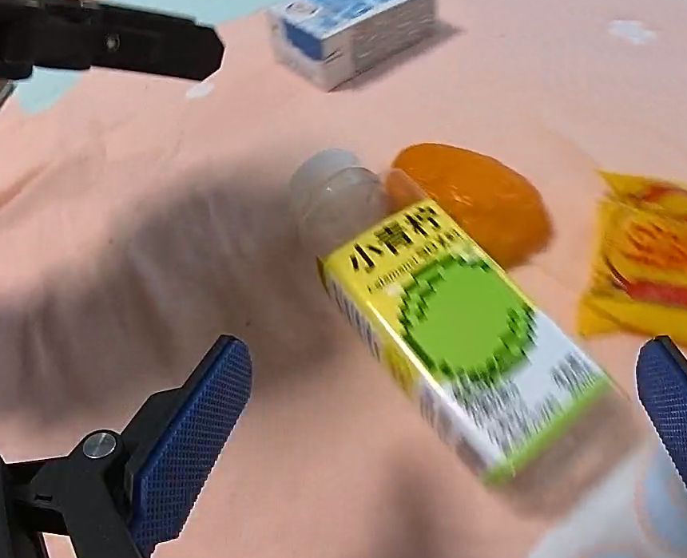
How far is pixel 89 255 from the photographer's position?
0.250 metres

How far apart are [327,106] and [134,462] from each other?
258 mm

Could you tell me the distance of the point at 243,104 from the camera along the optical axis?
0.304 m

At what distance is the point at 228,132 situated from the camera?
0.291 meters

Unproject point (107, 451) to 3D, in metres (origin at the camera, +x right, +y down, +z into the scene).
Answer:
(-0.043, 0.032, 0.078)

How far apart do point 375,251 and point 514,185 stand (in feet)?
0.263

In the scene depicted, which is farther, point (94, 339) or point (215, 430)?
point (94, 339)

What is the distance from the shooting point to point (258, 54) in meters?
0.337

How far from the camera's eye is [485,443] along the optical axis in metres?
0.138

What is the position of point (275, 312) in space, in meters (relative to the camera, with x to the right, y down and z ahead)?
(-0.031, 0.015, 0.220)

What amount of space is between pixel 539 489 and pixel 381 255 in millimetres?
108

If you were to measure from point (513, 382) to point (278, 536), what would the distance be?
10.6cm

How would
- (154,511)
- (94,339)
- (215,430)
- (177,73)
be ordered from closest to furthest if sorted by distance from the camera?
1. (154,511)
2. (215,430)
3. (177,73)
4. (94,339)

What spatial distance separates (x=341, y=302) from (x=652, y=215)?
0.440ft

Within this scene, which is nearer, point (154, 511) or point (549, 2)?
point (154, 511)

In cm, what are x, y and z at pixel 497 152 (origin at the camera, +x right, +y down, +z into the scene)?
(8.5, -7.0, 25.7)

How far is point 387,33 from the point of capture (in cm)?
29.7

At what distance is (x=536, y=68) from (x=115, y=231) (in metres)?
0.291

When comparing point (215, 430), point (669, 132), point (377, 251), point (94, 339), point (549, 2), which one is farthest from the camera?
point (549, 2)

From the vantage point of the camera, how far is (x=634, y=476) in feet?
0.526

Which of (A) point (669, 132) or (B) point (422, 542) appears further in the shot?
(A) point (669, 132)

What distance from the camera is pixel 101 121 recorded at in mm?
316

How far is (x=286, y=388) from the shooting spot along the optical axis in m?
0.201
